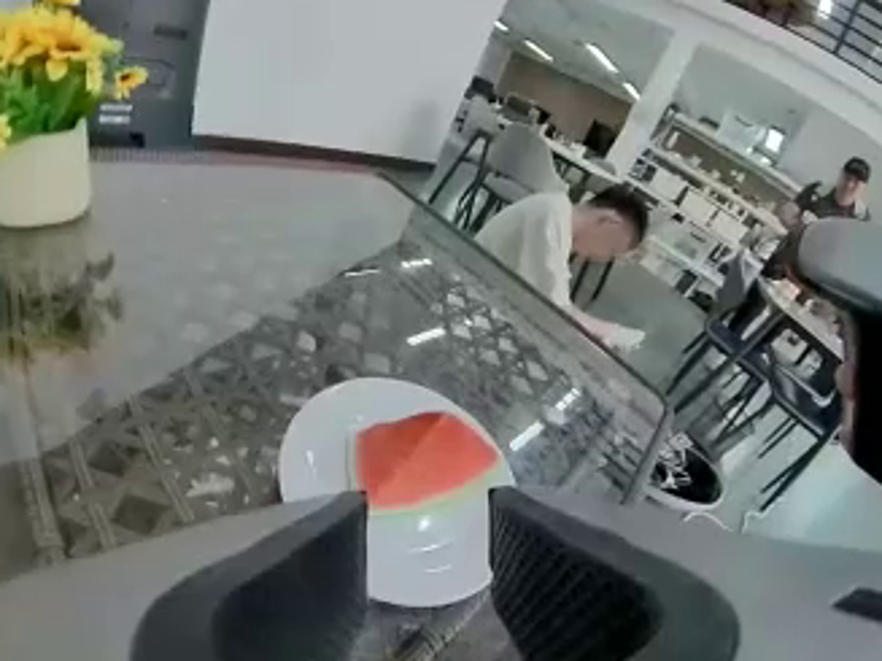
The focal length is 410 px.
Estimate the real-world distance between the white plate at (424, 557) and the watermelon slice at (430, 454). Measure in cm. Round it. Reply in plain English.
The Euclidean distance from the white plate at (424, 557) to the watermelon slice at (430, 454) measures 6 centimetres.

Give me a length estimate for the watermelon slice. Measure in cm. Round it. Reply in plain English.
The estimated length of the watermelon slice is 7 centimetres.

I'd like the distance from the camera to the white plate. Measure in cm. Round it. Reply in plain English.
The estimated depth of the white plate from the camera is 20 centimetres.

